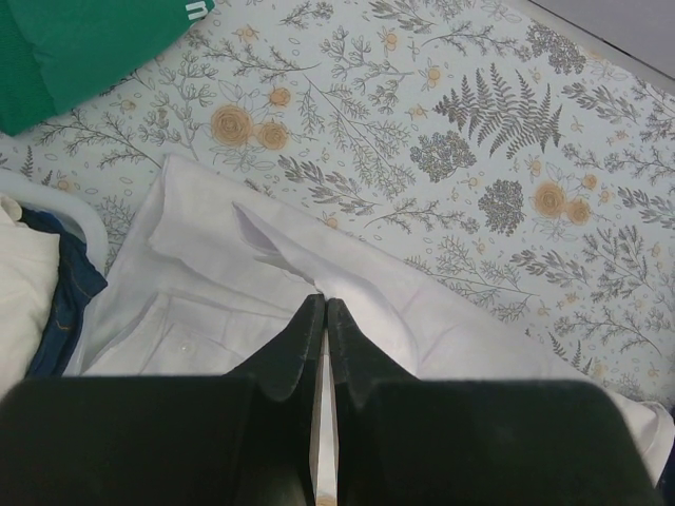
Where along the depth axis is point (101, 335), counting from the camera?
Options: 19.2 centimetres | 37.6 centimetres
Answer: 37.6 centimetres
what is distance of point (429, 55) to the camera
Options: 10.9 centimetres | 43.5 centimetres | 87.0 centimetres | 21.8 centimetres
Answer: 43.5 centimetres
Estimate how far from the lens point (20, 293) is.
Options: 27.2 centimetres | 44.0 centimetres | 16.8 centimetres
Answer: 27.2 centimetres
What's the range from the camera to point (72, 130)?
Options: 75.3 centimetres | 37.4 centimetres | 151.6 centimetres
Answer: 37.4 centimetres
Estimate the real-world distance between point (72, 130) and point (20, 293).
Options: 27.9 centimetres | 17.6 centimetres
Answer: 17.6 centimetres
